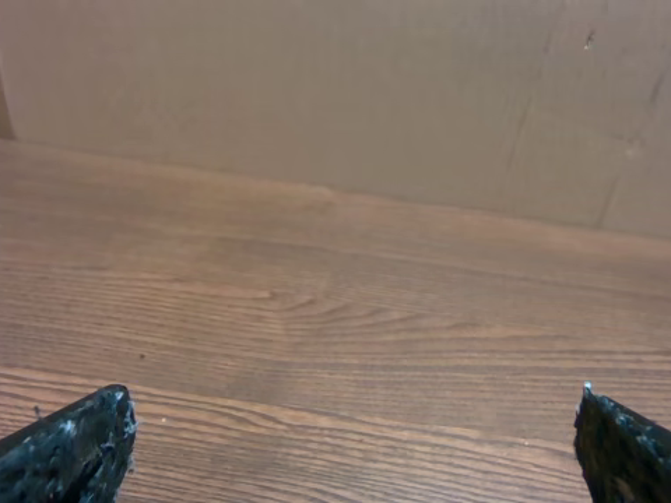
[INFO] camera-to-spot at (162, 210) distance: 52 centimeters.
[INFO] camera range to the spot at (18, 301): 37 centimeters.
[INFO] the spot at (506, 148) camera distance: 57 centimeters.
